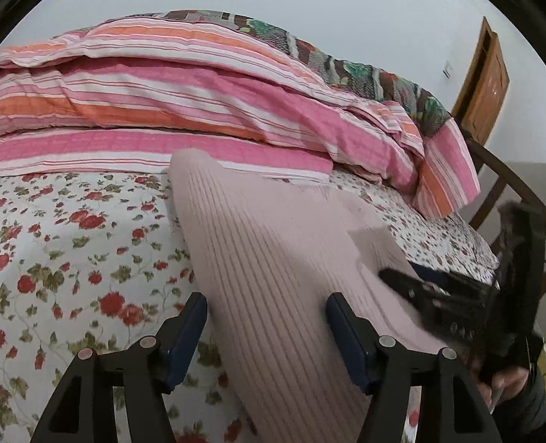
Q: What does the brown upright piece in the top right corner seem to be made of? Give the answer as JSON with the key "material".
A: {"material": "wood"}
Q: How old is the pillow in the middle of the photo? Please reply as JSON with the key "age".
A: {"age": "can't tell from the photo"}
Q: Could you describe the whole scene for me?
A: A pale, brownish pillow is bunched up in the middle of a bed, with black gripper fingers reaching in from the right and the bottom. The bed has a white sheet with small reddish flowers and dark leaves, and a folded pink and red striped cover lies behind the pillow. A plain pale wall and a brown wooden piece can be seen in the background.
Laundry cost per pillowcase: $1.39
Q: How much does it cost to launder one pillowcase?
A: It costs $1.39 per pillowcase.
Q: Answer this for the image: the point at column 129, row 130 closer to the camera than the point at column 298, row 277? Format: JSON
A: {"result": false}
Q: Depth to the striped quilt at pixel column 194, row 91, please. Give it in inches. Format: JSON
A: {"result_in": 11.5}
